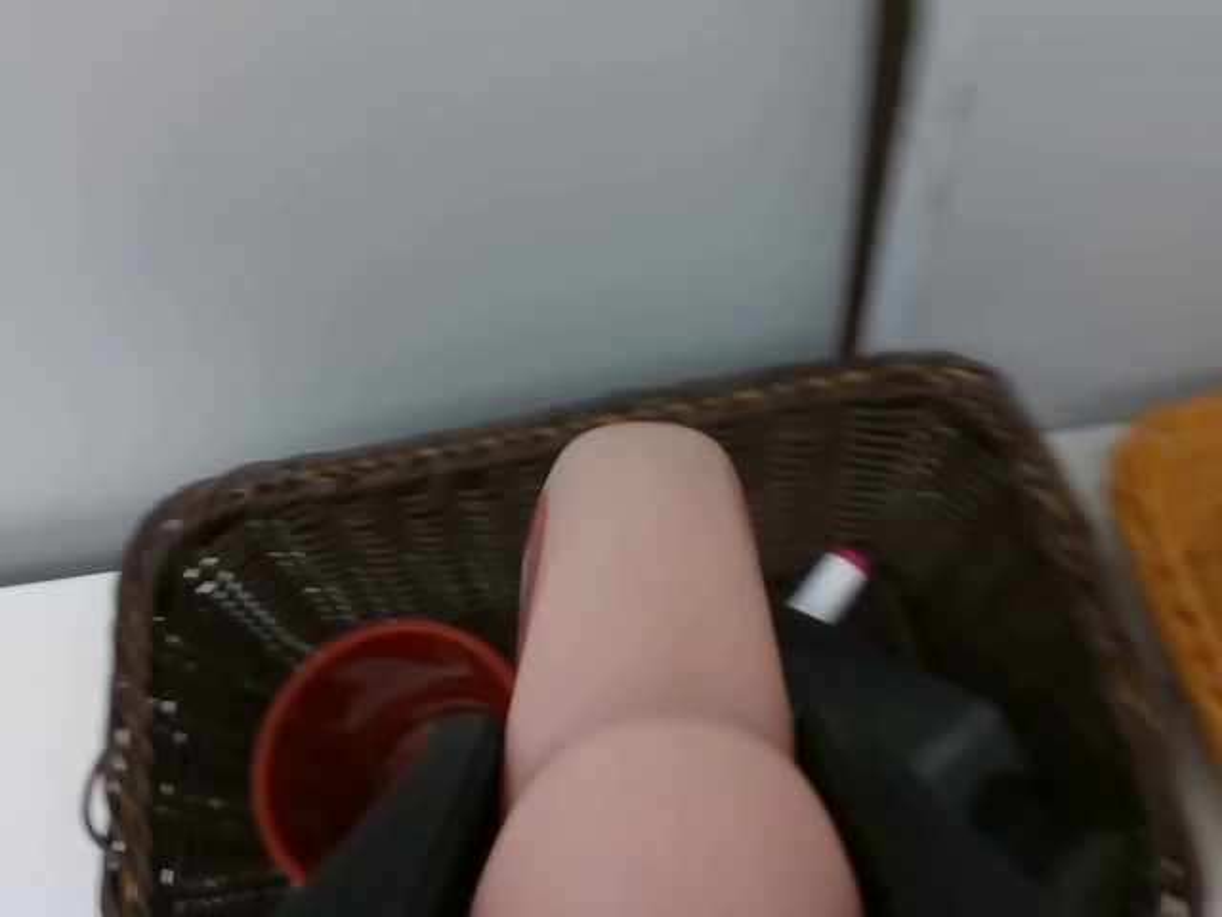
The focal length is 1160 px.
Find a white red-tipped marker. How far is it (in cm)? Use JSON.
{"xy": [831, 583], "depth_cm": 44.5}
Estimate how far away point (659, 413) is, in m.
0.38
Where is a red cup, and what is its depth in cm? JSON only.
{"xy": [373, 734], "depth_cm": 40.7}
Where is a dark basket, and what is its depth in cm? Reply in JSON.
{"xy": [174, 575], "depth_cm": 39.6}
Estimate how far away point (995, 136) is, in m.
0.35
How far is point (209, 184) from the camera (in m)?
0.34
